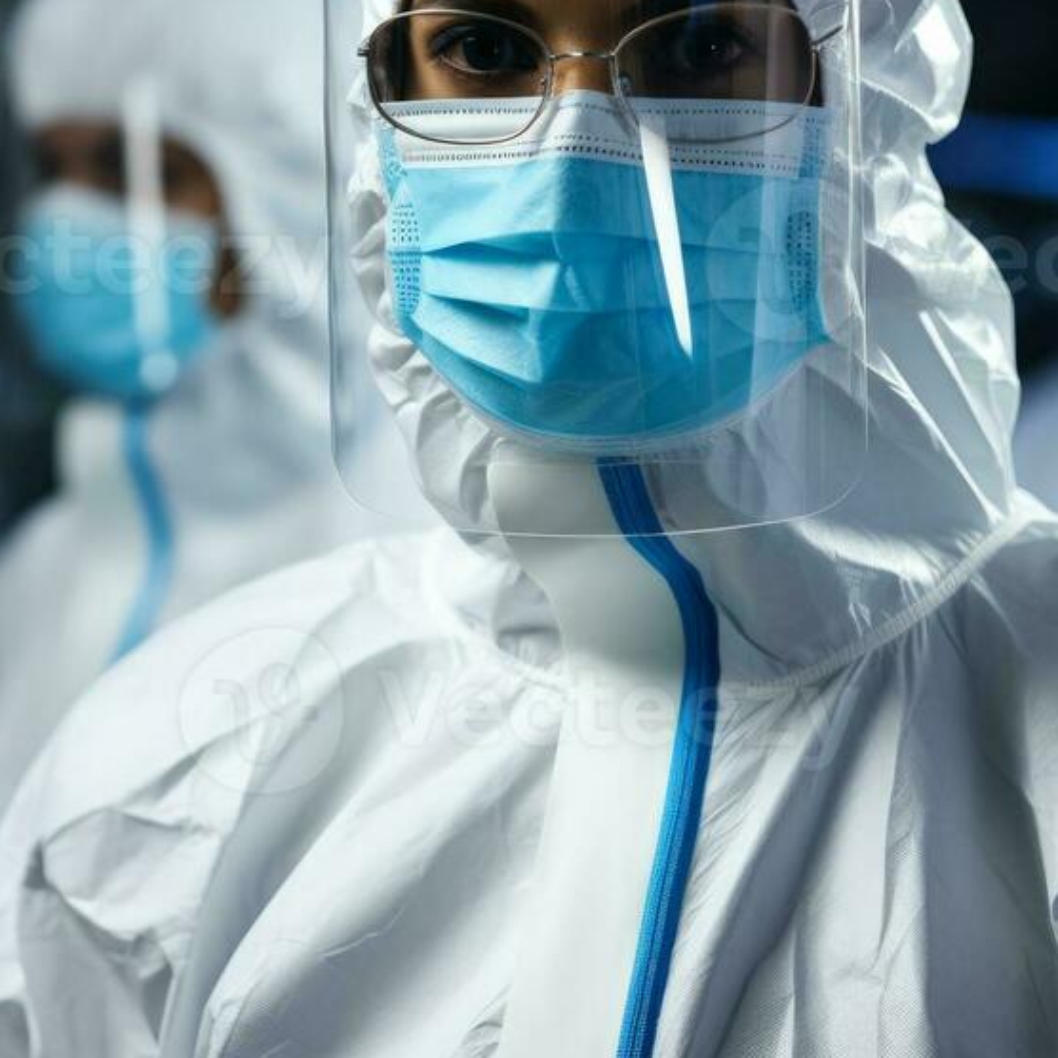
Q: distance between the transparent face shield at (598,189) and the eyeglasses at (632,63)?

1.5 inches

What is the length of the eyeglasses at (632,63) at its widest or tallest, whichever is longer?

5.3 inches

